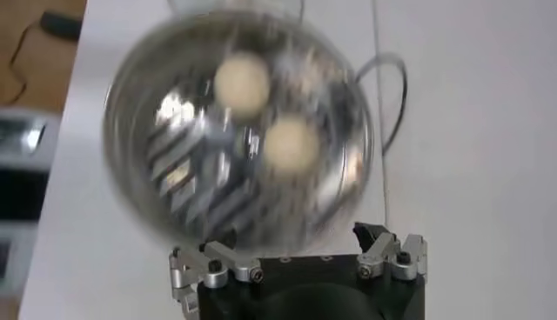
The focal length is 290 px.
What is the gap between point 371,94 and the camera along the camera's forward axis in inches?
25.12

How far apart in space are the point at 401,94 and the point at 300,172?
0.435 meters

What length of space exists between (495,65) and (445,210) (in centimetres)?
42.4

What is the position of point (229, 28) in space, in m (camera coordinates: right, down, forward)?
(-0.062, -0.165, 0.343)

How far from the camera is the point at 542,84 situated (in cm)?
75.7

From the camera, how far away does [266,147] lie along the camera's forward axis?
13.67 inches

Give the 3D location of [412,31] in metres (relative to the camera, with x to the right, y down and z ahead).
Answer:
(0.323, -0.327, 0.695)

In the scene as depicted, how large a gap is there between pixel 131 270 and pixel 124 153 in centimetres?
25.7

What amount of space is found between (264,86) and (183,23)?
116mm

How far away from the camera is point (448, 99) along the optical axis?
0.679m

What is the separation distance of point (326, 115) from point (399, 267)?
255 millimetres

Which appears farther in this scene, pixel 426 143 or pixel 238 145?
pixel 426 143

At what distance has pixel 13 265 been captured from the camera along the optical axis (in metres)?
0.818

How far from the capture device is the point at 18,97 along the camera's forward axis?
1155mm

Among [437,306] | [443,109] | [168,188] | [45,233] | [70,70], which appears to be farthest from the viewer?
[70,70]

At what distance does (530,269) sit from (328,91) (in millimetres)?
654

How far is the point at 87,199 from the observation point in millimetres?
468

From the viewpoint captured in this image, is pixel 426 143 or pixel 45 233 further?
pixel 426 143

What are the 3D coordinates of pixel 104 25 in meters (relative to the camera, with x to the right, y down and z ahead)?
(-0.332, -0.264, 0.536)

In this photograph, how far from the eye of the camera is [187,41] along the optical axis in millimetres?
333

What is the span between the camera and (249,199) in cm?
35.0

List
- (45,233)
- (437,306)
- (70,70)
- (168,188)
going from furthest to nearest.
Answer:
(70,70), (437,306), (45,233), (168,188)
